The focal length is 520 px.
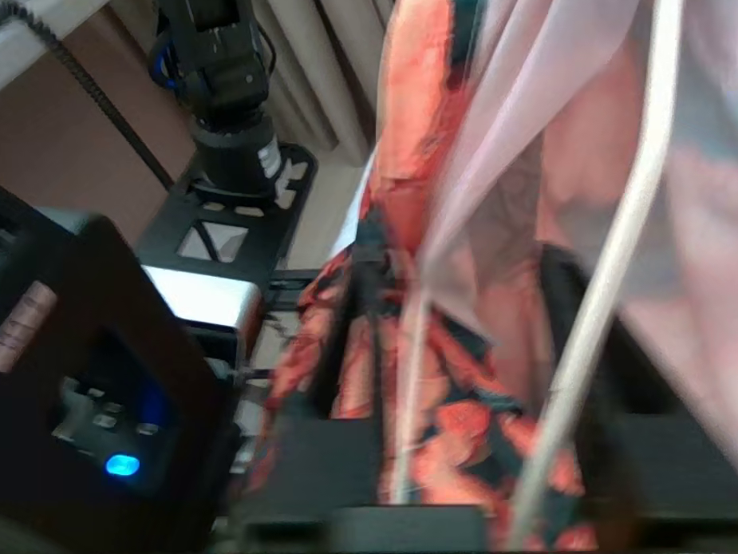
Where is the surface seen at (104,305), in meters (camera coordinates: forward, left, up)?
(0.308, 0.148, -0.016)

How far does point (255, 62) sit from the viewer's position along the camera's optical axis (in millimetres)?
505

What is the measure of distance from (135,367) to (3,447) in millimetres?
102

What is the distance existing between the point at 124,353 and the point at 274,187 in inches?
12.65

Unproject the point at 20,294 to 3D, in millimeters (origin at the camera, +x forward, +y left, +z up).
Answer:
(254, 159, -8)

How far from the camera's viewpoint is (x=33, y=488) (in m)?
0.279

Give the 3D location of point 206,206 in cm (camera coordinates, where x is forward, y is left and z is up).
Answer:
(61.9, 18.6, 8.2)

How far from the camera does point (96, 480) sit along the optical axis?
0.326 m

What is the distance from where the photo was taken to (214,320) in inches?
20.13

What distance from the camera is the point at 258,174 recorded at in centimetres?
59.9

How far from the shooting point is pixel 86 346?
300 millimetres

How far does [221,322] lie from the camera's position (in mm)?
508

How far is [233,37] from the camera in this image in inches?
19.04

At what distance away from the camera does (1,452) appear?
25.7 centimetres

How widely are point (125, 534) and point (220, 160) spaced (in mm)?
372
